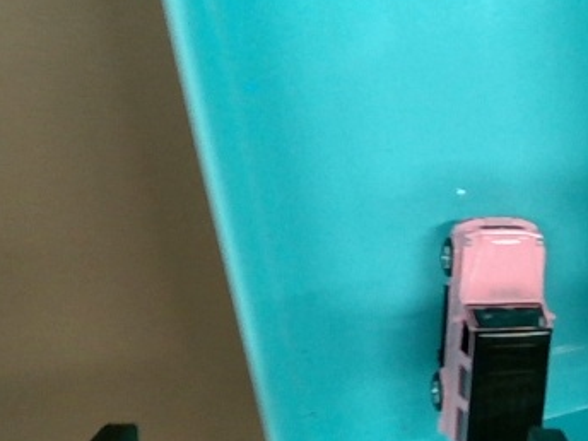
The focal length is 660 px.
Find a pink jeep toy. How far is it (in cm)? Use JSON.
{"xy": [494, 335], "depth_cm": 33.8}
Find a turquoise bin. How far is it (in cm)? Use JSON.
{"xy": [438, 24], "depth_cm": 35.1}
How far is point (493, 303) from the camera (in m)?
0.357
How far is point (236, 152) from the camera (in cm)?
29.9
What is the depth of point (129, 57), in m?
0.325
